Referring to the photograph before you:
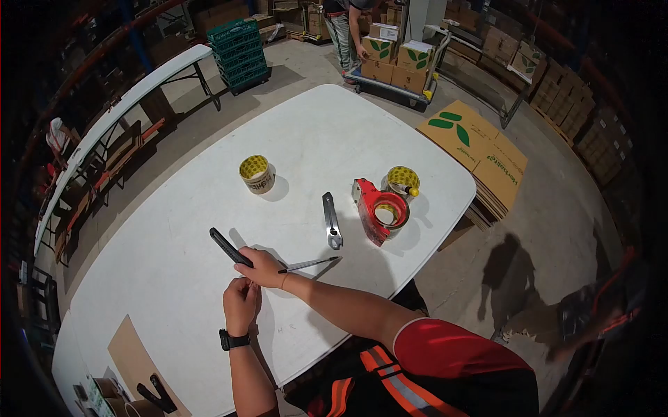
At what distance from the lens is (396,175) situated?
52.8cm

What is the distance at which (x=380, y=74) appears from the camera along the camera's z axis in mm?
1799

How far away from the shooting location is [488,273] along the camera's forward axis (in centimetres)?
111.8

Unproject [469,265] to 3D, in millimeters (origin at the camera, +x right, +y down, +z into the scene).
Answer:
(943, 363, 1183)

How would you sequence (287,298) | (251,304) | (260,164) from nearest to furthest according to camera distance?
(251,304) → (287,298) → (260,164)

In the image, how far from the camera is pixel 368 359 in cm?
33.0

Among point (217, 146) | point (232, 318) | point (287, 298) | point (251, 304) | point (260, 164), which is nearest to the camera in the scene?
point (232, 318)

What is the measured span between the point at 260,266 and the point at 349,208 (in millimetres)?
256

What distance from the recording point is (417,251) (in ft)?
1.540

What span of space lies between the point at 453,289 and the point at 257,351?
3.972 ft

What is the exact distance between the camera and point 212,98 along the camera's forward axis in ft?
6.631

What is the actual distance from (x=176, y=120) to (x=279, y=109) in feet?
7.074

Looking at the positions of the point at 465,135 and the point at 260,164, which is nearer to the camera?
the point at 260,164

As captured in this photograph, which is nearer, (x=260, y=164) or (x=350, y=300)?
(x=350, y=300)

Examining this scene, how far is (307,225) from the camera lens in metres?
0.513

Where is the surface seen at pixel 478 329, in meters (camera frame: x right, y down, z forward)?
(0.932, 0.736, 0.934)

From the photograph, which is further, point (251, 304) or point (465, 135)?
point (465, 135)

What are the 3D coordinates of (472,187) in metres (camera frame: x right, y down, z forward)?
(0.442, -0.075, 0.553)

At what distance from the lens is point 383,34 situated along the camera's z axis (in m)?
1.471

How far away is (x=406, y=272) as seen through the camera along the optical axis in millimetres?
450

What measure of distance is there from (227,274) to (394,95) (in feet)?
7.058

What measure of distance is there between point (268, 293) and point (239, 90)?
255.2 cm

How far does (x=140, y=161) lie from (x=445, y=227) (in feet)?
9.785
